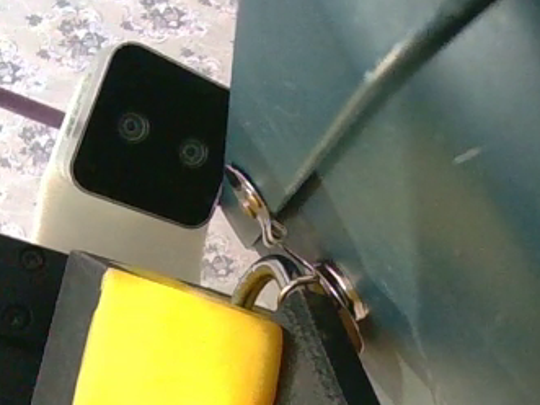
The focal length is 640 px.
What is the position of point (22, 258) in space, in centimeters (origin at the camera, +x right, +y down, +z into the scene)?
(-5.9, 1.4, 15.9)

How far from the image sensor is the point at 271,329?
0.336 feet

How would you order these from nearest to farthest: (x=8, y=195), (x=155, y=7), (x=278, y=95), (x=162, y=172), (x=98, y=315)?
(x=278, y=95) → (x=98, y=315) → (x=162, y=172) → (x=8, y=195) → (x=155, y=7)

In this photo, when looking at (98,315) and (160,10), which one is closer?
(98,315)

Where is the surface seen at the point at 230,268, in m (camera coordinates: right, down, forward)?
(-0.040, 0.071, 0.684)

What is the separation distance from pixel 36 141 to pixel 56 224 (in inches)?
20.48

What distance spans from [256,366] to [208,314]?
0.041 feet

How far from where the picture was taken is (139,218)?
7.26 inches

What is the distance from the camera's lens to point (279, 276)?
11.5 centimetres

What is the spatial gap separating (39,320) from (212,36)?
593 millimetres

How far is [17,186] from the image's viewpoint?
66.3 cm

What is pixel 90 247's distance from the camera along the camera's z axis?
18.6cm

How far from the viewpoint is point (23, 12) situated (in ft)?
2.25

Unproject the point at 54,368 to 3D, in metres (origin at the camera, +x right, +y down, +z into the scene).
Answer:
(-0.041, 0.032, 0.125)

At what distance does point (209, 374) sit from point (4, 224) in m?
0.61

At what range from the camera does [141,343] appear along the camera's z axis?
10.7 cm

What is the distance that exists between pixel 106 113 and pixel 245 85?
0.08 m

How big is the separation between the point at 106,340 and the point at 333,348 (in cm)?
4.0

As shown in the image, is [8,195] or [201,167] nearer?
[201,167]

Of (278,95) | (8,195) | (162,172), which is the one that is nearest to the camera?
(278,95)

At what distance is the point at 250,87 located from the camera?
0.10 meters

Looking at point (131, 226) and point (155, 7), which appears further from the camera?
point (155, 7)

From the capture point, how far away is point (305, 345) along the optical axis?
0.10m
